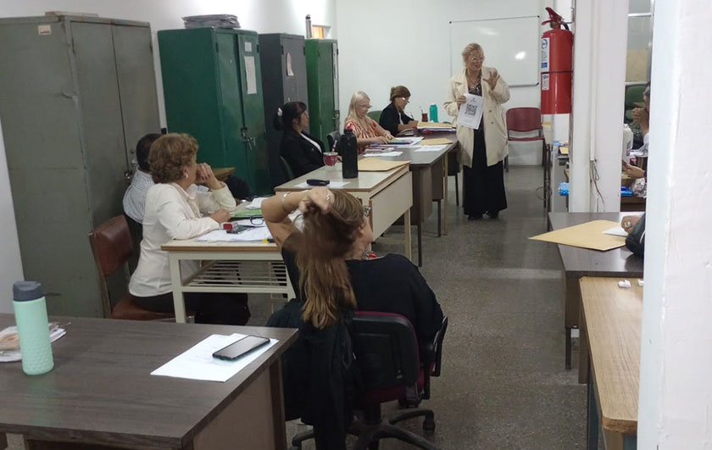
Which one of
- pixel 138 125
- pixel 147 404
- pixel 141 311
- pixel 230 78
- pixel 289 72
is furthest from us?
pixel 289 72

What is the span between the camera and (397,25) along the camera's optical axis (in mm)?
9812

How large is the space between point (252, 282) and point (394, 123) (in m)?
4.31

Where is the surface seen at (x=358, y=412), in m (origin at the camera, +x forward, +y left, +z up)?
(2.70, -0.01, -0.72)

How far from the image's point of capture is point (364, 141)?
6047 mm

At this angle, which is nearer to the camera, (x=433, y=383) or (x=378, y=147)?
(x=433, y=383)

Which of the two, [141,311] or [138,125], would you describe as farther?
[138,125]

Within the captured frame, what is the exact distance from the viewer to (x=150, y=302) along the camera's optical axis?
3209mm

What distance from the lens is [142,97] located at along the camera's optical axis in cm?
441

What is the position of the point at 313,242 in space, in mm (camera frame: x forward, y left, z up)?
(2213, 135, -56)

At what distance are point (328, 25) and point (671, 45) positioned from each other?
9116 mm

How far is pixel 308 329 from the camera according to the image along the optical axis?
7.07 feet

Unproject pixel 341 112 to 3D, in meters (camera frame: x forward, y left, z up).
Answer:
(10.28, 0.22, 1.65)

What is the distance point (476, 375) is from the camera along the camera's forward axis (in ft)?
10.8

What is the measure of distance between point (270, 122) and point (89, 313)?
3.19 m

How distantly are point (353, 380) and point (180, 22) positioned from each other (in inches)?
175

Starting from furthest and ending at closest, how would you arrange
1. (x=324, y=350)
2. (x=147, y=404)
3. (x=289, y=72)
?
(x=289, y=72) → (x=324, y=350) → (x=147, y=404)

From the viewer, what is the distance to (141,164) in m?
3.88

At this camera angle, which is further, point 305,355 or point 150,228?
point 150,228

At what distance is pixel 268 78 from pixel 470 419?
4.54m

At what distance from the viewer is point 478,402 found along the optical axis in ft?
10.0

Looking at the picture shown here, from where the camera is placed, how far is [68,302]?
3.89 m

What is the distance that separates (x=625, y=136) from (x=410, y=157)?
1.68 m
